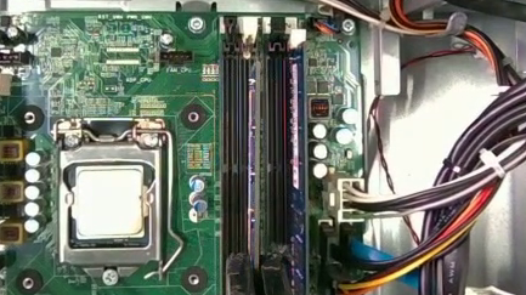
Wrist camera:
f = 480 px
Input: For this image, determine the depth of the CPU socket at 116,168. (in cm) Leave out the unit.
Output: 21.9
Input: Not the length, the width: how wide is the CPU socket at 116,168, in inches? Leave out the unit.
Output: 1.8
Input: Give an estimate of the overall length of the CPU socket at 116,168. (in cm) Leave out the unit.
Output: 6.7
